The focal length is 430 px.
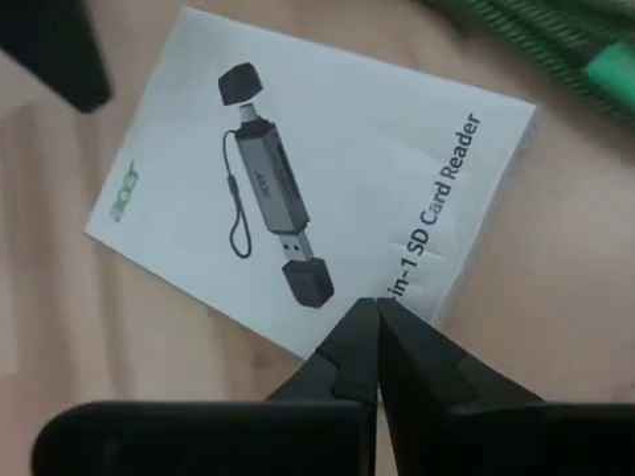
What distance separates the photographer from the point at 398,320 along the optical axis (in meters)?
0.089

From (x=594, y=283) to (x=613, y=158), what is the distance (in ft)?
0.094

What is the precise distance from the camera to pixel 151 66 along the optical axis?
13.8 centimetres

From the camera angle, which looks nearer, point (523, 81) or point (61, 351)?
point (523, 81)

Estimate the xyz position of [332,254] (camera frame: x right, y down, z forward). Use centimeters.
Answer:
(0.4, 0.4, 10.7)

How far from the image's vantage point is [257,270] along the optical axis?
0.376 feet

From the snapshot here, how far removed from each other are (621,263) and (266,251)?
0.274 feet

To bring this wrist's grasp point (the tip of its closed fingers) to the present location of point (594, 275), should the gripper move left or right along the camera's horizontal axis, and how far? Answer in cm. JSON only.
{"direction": "right", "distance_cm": 4.5}

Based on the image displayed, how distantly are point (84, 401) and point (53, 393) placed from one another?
12mm

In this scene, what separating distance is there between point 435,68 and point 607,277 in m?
0.064

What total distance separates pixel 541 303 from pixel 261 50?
9.9 cm

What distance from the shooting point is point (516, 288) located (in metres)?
0.095

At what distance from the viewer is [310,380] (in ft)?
0.212

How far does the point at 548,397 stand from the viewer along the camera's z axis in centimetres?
9.1

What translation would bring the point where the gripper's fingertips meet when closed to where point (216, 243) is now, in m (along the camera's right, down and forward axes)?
(-0.044, -0.018, 0.012)

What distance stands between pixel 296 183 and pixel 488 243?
0.050m

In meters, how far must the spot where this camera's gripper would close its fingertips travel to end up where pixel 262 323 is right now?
0.031

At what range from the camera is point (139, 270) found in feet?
0.430

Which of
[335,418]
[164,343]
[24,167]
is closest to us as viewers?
[335,418]

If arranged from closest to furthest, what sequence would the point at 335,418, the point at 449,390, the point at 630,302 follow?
the point at 335,418 → the point at 449,390 → the point at 630,302

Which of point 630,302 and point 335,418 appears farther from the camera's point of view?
point 630,302

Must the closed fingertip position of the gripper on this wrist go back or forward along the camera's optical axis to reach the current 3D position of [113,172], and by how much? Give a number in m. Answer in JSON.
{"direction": "forward", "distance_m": 0.028}

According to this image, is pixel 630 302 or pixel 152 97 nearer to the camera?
pixel 630 302

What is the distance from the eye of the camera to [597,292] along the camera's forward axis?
0.091 m

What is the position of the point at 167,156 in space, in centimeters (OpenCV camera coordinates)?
(-4.4, -2.4, 12.9)

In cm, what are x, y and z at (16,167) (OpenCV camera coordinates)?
(-10.5, -2.5, 15.4)

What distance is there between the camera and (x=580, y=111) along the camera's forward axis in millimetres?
96
